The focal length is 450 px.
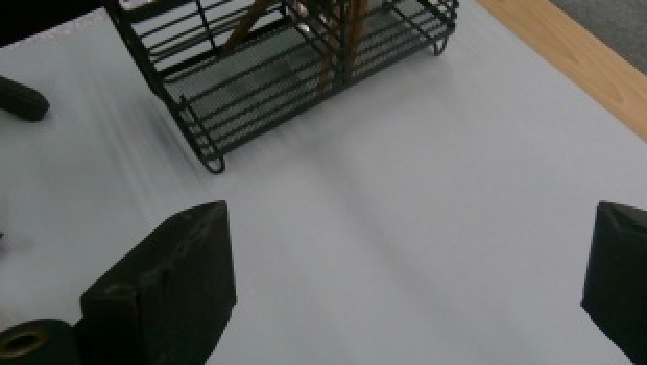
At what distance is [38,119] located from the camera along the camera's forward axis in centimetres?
32.9

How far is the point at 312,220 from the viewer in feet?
0.92

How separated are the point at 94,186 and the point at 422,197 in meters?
0.21

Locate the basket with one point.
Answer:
(293,44)

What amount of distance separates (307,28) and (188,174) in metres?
0.14

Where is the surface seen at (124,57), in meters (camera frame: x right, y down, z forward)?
(-0.148, -0.094, 0.359)

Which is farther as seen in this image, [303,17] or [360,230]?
[303,17]

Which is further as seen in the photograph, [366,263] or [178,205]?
[178,205]

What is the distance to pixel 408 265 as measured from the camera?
26.0 centimetres

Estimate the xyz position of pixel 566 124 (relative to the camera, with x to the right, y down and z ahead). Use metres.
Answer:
(0.174, -0.042, 0.310)

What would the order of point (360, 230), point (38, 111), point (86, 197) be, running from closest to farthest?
1. point (360, 230)
2. point (86, 197)
3. point (38, 111)

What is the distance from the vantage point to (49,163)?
1.021ft

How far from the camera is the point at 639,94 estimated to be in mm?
347

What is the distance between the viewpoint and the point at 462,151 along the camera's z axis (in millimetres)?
301

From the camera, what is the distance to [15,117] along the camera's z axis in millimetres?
333

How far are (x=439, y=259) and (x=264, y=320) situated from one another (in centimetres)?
10.6

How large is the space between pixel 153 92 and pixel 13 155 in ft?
0.32

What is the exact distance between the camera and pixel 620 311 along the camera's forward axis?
0.08 meters
